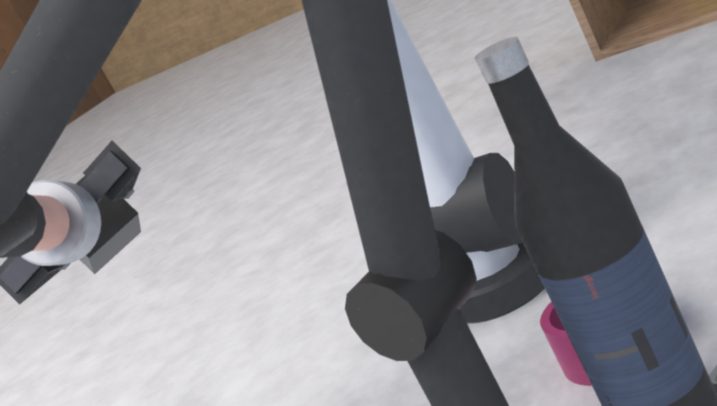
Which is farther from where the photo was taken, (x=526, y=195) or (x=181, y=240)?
(x=181, y=240)

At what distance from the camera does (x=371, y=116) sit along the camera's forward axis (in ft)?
1.982

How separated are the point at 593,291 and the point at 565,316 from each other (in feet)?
0.115

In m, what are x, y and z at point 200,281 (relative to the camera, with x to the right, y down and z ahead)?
(-0.240, 0.119, 1.609)

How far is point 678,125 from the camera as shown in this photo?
4.117ft

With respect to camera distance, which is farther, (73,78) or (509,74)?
(509,74)

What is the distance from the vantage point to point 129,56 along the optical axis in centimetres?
485.6

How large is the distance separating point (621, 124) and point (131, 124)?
8.451 feet

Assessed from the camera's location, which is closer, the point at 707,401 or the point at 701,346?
the point at 707,401

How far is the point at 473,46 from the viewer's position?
7.152ft

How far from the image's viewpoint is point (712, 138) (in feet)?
3.851

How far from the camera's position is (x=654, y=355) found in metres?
0.694

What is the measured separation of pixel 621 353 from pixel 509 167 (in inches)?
15.19

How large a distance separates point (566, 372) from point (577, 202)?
0.243 metres

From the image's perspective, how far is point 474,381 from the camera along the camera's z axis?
2.264 feet

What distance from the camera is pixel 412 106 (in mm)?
978

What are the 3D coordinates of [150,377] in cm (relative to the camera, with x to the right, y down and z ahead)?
(-26.4, 22.1, 133.9)
